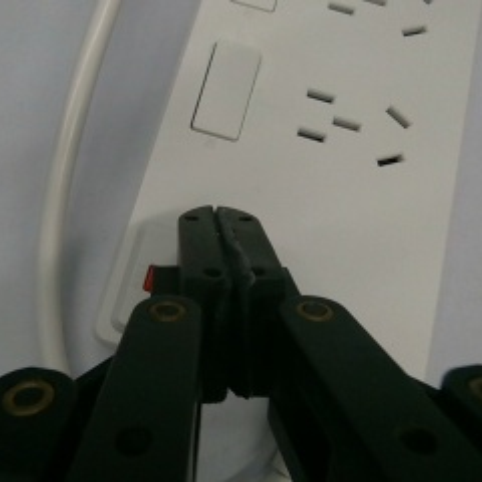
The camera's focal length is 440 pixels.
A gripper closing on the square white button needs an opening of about 1.4cm.
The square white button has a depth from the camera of 12.4cm.
